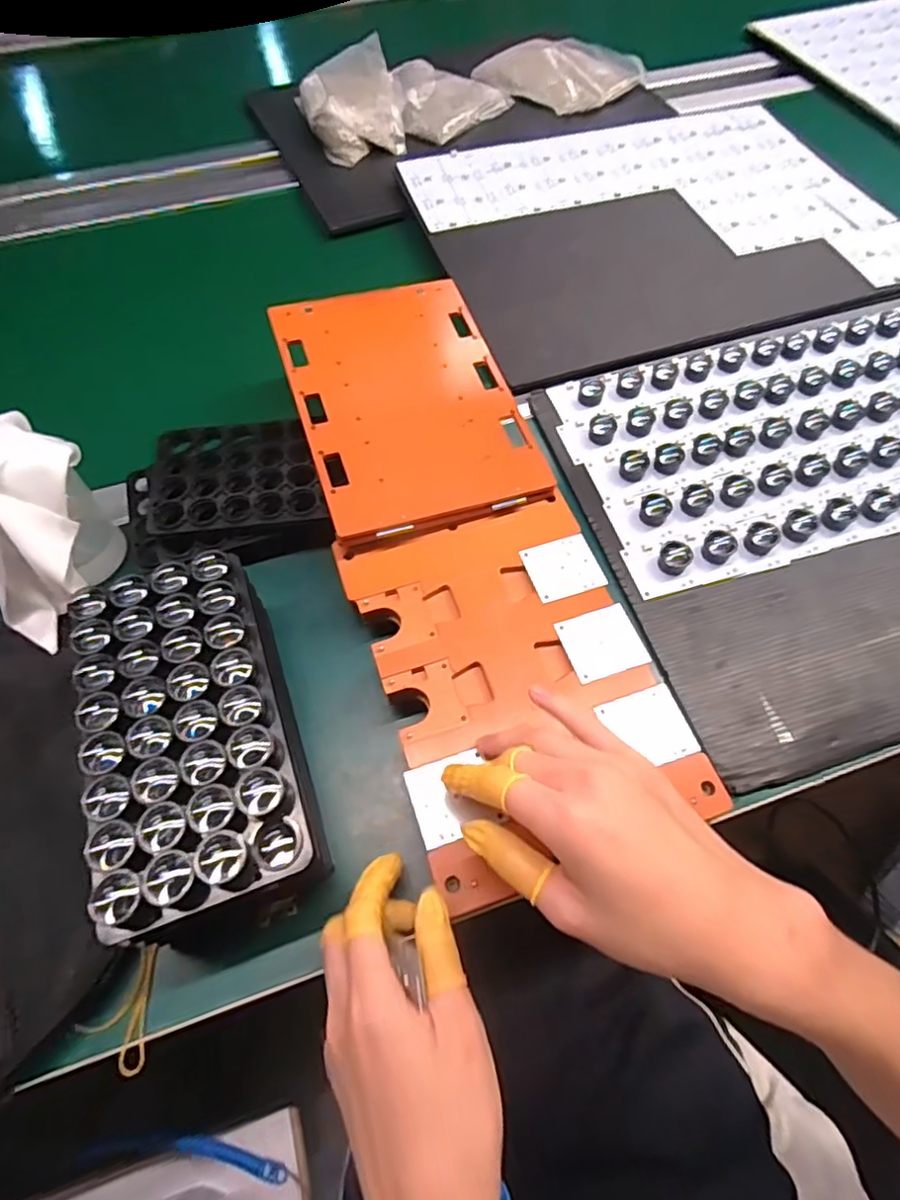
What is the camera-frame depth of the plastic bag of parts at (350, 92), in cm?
76.6
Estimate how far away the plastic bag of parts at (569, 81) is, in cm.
82.9
